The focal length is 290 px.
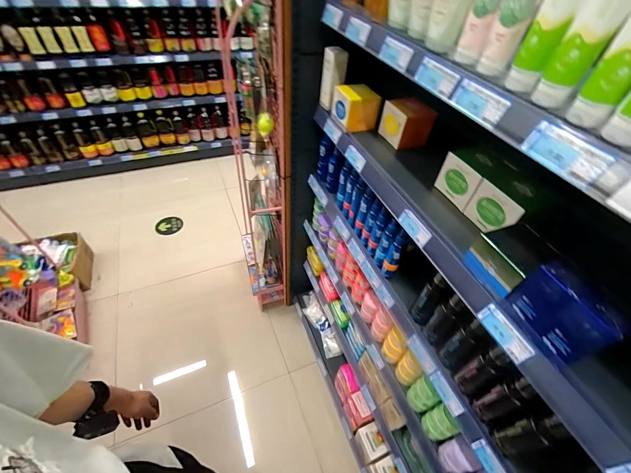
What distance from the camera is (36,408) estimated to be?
0.338 m

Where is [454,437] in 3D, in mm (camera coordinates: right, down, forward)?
(328, 476, 691)

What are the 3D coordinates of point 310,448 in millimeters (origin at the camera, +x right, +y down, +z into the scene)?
(-23, 1011, 1399)

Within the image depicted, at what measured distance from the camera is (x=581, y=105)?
0.304 m

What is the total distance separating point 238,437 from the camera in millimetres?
1374

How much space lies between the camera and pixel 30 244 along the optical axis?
1750 millimetres

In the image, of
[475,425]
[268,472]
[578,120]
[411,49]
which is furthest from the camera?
[268,472]

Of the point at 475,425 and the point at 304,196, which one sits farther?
the point at 304,196

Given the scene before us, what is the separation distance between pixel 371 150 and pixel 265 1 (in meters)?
0.570

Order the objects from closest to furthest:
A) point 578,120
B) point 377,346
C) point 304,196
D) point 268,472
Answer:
1. point 578,120
2. point 377,346
3. point 304,196
4. point 268,472

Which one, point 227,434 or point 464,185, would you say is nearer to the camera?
point 464,185

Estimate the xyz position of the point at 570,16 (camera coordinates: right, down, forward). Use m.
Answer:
(0.258, -0.223, 0.297)

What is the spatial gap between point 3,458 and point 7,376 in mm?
96

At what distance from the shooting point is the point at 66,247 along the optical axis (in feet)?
6.026

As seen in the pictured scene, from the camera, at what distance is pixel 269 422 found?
1.469 m

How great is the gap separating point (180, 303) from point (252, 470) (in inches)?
42.21

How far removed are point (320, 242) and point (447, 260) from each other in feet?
2.362

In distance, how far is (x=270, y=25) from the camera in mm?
790

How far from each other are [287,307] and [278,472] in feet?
2.674

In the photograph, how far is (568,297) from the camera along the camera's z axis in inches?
13.78

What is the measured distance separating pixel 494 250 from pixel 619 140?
0.624ft

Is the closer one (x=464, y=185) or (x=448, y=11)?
(x=448, y=11)

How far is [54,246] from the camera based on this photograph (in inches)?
71.08
